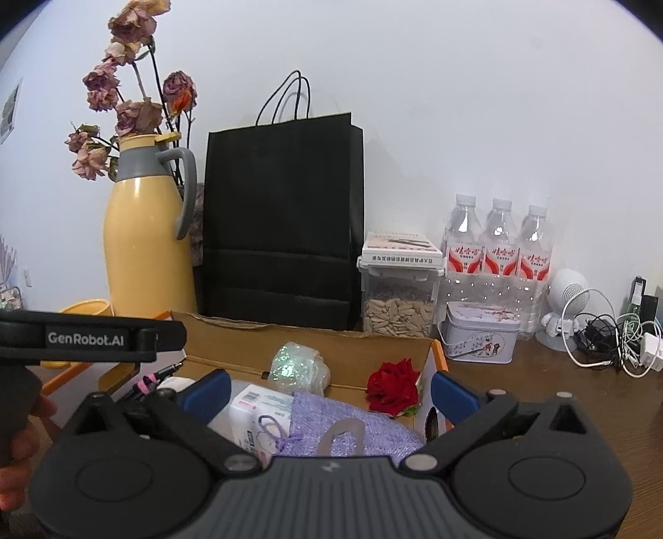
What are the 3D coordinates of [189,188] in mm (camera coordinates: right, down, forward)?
(-185, -143, 351)

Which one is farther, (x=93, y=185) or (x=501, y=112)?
(x=93, y=185)

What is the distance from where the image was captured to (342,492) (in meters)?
0.048

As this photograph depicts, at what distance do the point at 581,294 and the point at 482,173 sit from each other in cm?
26.0

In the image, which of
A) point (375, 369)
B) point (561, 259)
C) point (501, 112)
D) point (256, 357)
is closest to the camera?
point (375, 369)

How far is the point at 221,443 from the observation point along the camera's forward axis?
62 millimetres

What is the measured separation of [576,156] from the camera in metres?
0.370

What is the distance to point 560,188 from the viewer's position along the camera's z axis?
1.309 feet

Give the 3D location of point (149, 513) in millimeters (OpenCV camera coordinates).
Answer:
(-31, 36, 36)

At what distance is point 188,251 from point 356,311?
10.48 inches

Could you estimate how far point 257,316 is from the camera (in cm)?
48.7

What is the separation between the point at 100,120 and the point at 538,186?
108.6cm

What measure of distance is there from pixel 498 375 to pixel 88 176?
0.715 metres

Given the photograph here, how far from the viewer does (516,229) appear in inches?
17.10

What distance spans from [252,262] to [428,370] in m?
0.311

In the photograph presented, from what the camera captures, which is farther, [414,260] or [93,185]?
[93,185]

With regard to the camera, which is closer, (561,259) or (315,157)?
(315,157)

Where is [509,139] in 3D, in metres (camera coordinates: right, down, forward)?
(0.297, -0.266, 0.402)

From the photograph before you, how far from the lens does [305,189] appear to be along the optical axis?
1.354ft

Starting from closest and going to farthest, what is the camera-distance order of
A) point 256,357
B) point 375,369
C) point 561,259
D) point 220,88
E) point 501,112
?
1. point 375,369
2. point 256,357
3. point 501,112
4. point 561,259
5. point 220,88

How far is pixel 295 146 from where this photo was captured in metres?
0.400

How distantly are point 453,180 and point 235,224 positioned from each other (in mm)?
361

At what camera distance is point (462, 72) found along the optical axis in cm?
38.3
